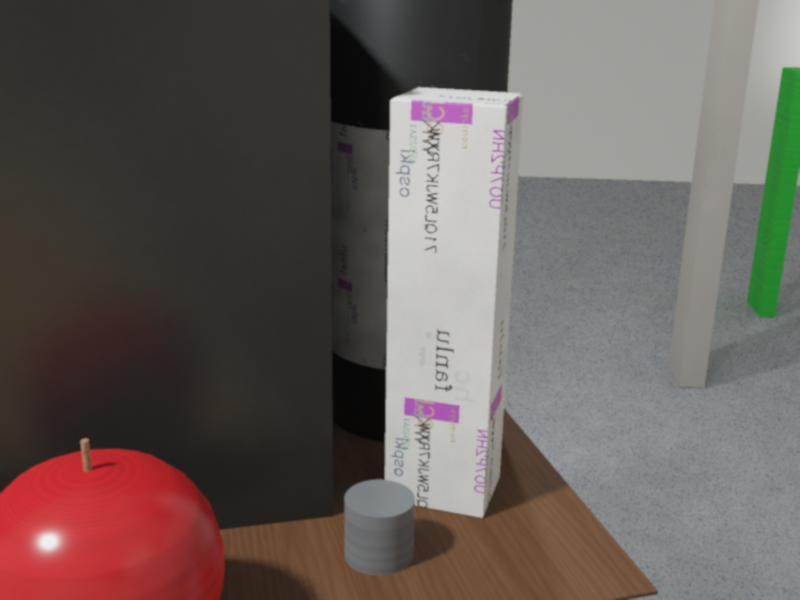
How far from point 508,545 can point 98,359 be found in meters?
0.180

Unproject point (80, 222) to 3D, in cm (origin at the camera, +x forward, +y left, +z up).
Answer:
(34.0, 11.5, 2.8)

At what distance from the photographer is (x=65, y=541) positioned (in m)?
0.273

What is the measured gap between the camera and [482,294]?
0.374 meters

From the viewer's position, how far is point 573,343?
9.261 ft

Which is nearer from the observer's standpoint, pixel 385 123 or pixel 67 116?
pixel 67 116

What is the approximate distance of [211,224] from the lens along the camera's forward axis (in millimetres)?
352

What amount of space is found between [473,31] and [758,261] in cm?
291.0

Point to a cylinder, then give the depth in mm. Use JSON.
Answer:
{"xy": [379, 527], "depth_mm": 361}

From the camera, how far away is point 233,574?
1.206 feet

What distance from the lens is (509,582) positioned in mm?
366

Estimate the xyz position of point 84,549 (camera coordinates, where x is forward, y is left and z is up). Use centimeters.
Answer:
(27.2, 9.1, -7.2)

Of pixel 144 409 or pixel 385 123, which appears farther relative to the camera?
pixel 385 123

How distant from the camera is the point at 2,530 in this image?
280mm

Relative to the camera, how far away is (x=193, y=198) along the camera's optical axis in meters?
0.347

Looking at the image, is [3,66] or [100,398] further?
[100,398]

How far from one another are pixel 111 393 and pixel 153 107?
111 millimetres
